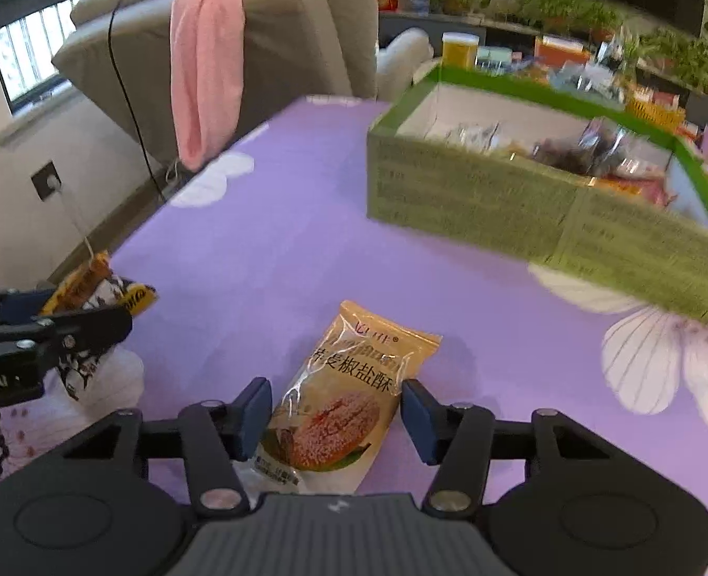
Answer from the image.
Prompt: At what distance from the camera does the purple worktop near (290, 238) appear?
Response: 266 mm

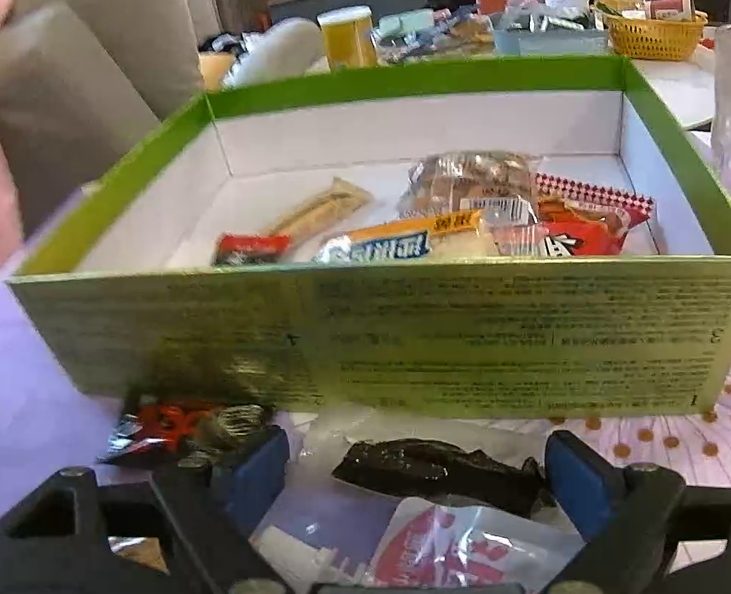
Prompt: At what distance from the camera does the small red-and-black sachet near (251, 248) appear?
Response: 267 mm

